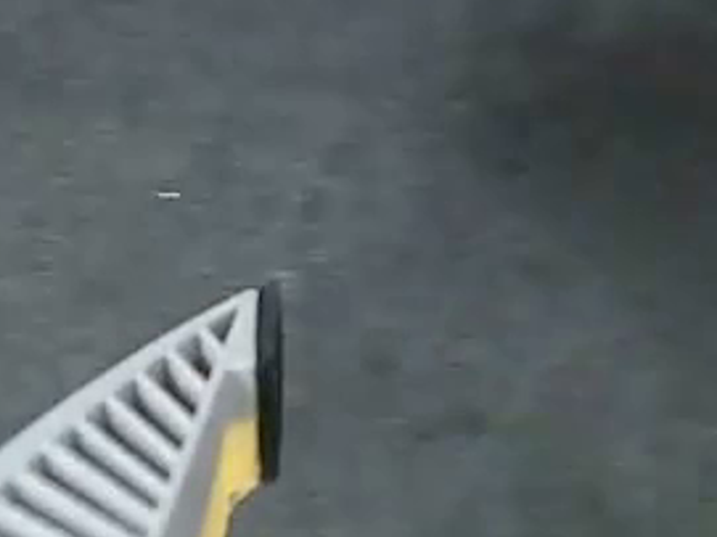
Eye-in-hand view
How far back from the lens is the point at [453, 189]?
Answer:
About 5.9 inches from the camera.
I'd like the distance from the camera to the point at [445, 199].
Answer:
Close to 6.0 inches.
Which is more close to camera, the point at [43, 498] or the point at [138, 167]?
Answer:
It's the point at [43, 498].
Give the depth of the point at [350, 252] relative to the camera.
Answer:
It's about 6.1 inches away.
